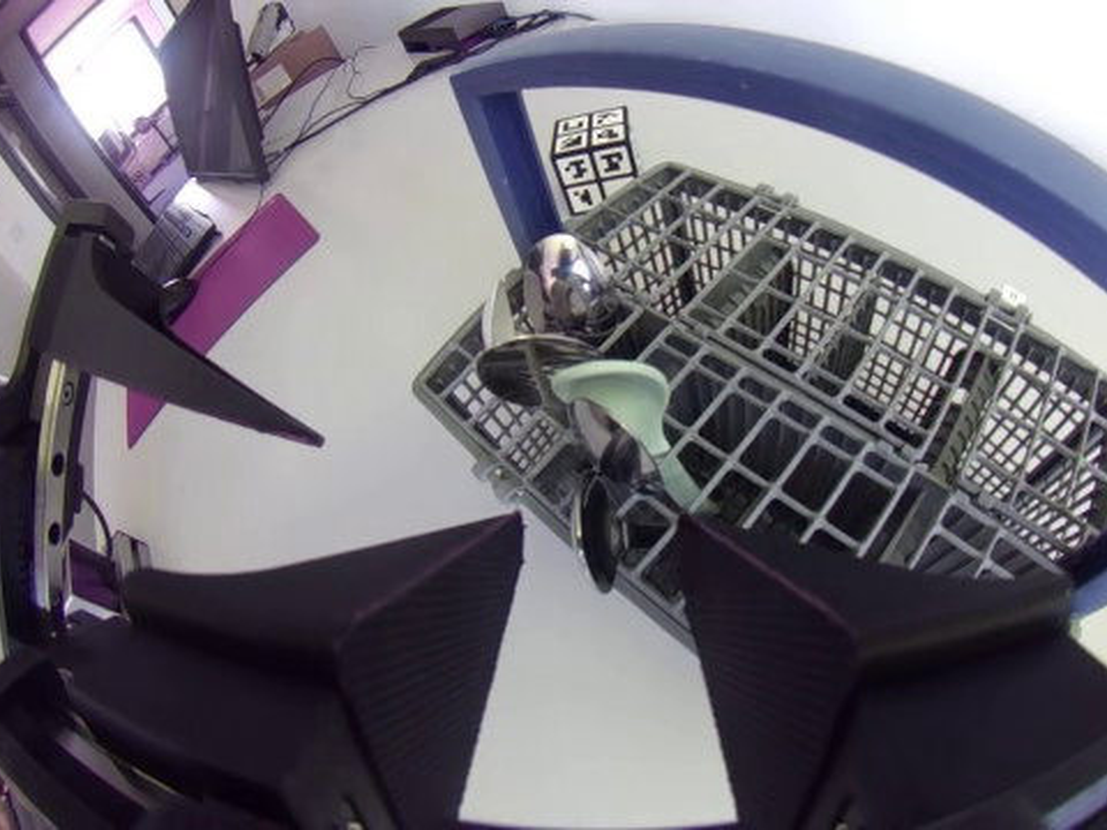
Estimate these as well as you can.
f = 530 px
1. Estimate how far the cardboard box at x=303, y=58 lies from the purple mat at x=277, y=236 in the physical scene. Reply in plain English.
The cardboard box at x=303, y=58 lies at a distance from the purple mat at x=277, y=236 of about 62.9 in.
